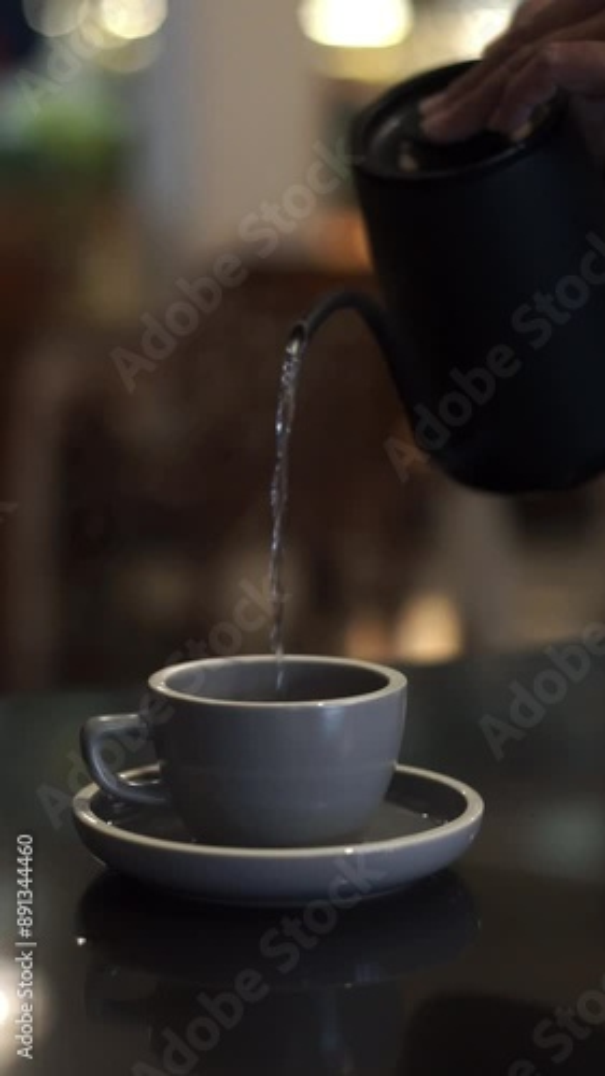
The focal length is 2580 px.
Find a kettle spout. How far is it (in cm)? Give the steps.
Location: (349, 304)
Opposite edges: (300, 319), (390, 328)
Span in the image = √((390 − 300)² + (328 − 319)²) = 90 px
Real span ≈ 3.8 cm
Distance from the camera = focal length × real span ÷ span in the image = 2580 × 3.8 ÷ 90 = 108.9 cm
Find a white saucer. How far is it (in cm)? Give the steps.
Location: (289, 874)
Opposite edges: (95, 853), (474, 836)
Span in the image = √((474 − 95)² + (853 − 836)²) = 379 px
Real span ≈ 13.7 cm
Distance from the camera = focal length × real span ÷ span in the image = 2580 × 13.7 ÷ 379 = 93.3 cm
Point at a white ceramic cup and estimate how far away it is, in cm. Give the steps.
Location: (263, 747)
Opposite edges: (82, 752), (401, 739)
Span in the image = √((401 − 82)² + (752 − 739)²) = 319 px
Real span ≈ 11.9 cm
Distance from the camera = focal length × real span ÷ span in the image = 2580 × 11.9 ÷ 319 = 96.2 cm
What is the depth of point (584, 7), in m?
1.145
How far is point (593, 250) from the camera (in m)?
1.077
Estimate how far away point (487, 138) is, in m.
1.103
